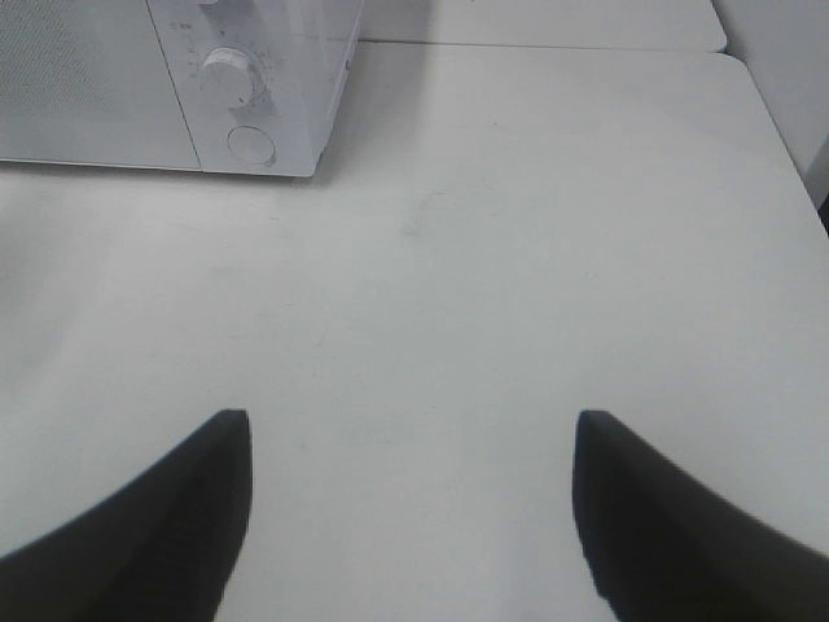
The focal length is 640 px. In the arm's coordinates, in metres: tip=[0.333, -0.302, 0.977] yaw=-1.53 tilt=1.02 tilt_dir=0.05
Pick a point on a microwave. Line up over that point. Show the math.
Microwave: at (131, 78)
Going straight down, the gripper lands: below the picture
Error right in the picture ≈ -0.198 m
Error up in the picture ≈ 0.359 m
Picture right, in the arm's axes = (cos(yaw), sin(yaw)) = (cos(-1.53), sin(-1.53)) = (0.041, -0.999)
Picture up, in the arm's axes = (-sin(yaw), cos(yaw)) = (0.999, 0.041)
Move = error right × picture right + error up × picture up = -0.198 × (0.041, -0.999) + 0.359 × (0.999, 0.041) = (0.351, 0.213) m
Goal = tip + move = (0.333, -0.302) + (0.351, 0.213) = (0.684, -0.089) m
Distance to move = √(0.351² + 0.213²) = 0.411 m
Lined up before the move (within 0.02 m)? 0.411 ≥ 0.02, so no
